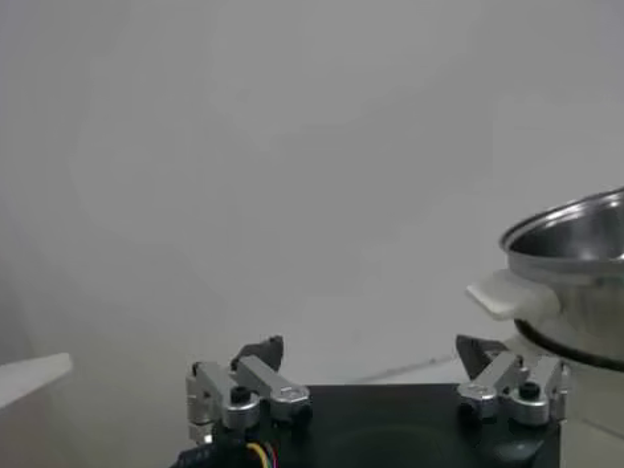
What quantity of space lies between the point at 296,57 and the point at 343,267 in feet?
1.03

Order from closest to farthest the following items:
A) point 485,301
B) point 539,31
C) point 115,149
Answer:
point 485,301, point 539,31, point 115,149

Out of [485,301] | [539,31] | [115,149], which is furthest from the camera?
[115,149]

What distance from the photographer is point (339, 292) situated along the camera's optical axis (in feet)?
2.22

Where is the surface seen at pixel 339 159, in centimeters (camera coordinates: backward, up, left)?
(-64.9, 11.0, -4.3)

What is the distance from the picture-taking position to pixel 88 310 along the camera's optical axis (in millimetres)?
724

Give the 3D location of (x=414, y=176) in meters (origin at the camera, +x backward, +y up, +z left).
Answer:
(-0.641, 0.085, -0.153)

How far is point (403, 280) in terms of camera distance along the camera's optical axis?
26.18 inches

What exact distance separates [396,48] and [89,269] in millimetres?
579

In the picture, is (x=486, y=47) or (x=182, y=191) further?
(x=182, y=191)

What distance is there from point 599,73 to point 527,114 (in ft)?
0.38

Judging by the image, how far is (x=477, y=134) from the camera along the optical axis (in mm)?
623

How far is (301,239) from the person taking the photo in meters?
0.67

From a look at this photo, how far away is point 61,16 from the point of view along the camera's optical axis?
2.167 feet

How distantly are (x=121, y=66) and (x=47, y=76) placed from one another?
0.370ft

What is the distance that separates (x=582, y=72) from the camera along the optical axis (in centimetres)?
59.5

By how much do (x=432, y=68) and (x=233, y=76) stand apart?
28.8cm

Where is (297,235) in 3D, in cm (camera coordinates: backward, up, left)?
(-67.2, -0.2, 2.1)

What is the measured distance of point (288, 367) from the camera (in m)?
0.70

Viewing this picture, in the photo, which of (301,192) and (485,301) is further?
(301,192)

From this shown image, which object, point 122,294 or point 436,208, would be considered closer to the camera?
point 436,208

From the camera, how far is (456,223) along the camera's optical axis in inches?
25.35

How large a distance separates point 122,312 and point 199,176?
25.3cm
